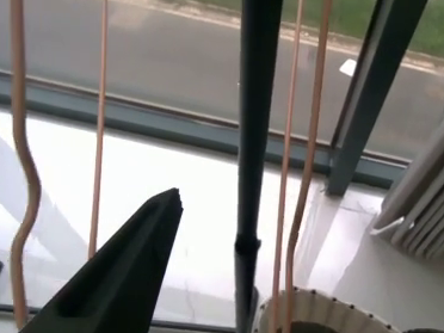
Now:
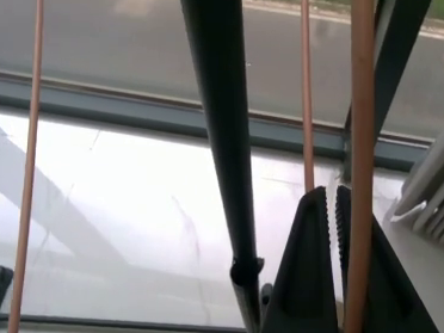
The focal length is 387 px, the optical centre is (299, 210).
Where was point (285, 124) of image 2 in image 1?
[272, 138]
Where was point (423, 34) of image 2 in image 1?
[406, 65]
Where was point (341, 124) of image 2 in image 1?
[328, 141]
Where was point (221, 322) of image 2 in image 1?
[205, 321]
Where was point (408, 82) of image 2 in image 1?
[391, 106]
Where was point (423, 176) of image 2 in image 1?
[402, 190]
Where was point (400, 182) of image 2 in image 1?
[380, 198]
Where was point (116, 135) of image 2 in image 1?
[112, 138]
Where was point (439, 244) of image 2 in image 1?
[414, 257]
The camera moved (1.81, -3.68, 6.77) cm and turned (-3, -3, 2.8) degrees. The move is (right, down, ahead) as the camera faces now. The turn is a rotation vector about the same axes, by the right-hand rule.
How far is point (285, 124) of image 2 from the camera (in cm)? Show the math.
Same point in image 1: (272, 138)
Lens distortion: small
Without the rotation = (272, 138) rotated by (3, 3, -2.8) degrees = (288, 118)
Disparity in y = 118 - 124 = -6 px, too small to triangulate
Estimated depth ≈ 124.0 cm
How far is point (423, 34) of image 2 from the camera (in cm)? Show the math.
Same point in image 1: (406, 65)
Lens distortion: small
Without the rotation = (406, 65) rotated by (3, 3, -2.8) degrees = (423, 33)
Disparity in y = 33 - 34 = -1 px, too small to triangulate
Estimated depth ≈ 89.4 cm
